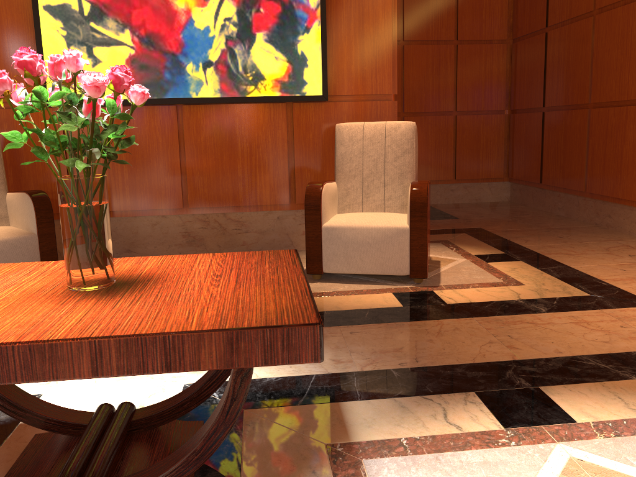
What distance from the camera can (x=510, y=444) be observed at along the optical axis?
1.61 m

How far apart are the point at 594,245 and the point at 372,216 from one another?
76.2 inches

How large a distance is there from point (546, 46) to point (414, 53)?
140 centimetres

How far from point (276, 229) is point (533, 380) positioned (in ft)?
8.31

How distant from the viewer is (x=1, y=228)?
331 centimetres

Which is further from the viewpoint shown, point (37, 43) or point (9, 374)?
point (37, 43)

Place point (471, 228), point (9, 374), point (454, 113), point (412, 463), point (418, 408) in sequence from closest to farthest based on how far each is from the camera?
point (9, 374) → point (412, 463) → point (418, 408) → point (471, 228) → point (454, 113)

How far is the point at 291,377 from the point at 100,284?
93 cm

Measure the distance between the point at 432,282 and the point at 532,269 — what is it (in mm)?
724

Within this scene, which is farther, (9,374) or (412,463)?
(412,463)

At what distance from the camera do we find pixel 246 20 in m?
3.88

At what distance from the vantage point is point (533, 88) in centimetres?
593

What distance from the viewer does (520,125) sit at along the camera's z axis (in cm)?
626

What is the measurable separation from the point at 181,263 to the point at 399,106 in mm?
5072

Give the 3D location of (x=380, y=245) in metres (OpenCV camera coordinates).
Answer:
(0.37, 0.17, 3.25)

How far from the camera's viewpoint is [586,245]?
4.18m

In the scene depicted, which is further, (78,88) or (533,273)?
(533,273)

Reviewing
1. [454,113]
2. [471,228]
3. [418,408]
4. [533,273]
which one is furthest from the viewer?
[454,113]

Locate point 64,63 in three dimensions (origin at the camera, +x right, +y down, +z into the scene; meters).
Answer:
(-0.59, -0.36, 1.28)

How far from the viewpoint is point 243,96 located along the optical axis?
3.95m

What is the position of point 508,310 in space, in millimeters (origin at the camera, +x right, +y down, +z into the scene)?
(959, 472, 2772)

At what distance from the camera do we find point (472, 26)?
20.6 feet

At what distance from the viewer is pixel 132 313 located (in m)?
1.21
